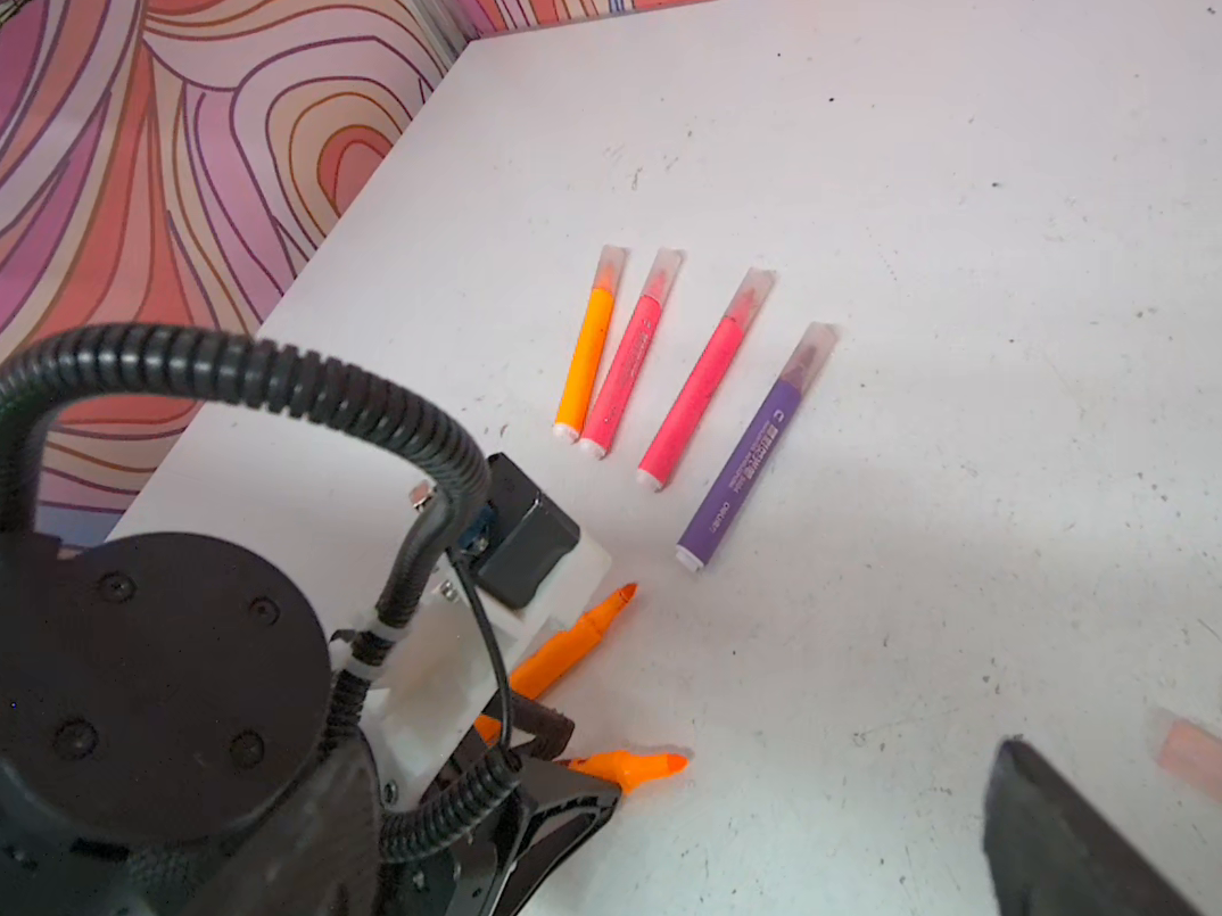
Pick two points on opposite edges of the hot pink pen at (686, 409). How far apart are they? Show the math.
Actual size: about 13.8 cm
Edges: (647, 486), (760, 269)
Size in pixels = sqrt((760 - 647)^2 + (486 - 269)^2) = 245 px
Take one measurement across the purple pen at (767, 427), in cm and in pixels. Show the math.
Actual size: about 14.3 cm
Edges: (685, 566), (829, 324)
Size in pixels = sqrt((829 - 685)^2 + (566 - 324)^2) = 282 px
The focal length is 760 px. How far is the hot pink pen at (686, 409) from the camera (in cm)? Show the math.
Depth = focal length * actual size / size in pixels = 760 * 13.8 / 245 = 42.8 cm
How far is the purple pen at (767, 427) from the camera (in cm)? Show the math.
Depth = focal length * actual size / size in pixels = 760 * 14.3 / 282 = 38.5 cm
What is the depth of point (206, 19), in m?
0.647
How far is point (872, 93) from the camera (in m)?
0.514
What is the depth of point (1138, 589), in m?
0.288
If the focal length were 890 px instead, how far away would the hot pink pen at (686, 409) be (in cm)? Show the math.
Depth = focal length * actual size / size in pixels = 890 * 13.8 / 245 = 50.1 cm
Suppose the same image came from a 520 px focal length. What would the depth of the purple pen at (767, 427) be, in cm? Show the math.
Depth = focal length * actual size / size in pixels = 520 * 14.3 / 282 = 26.4 cm
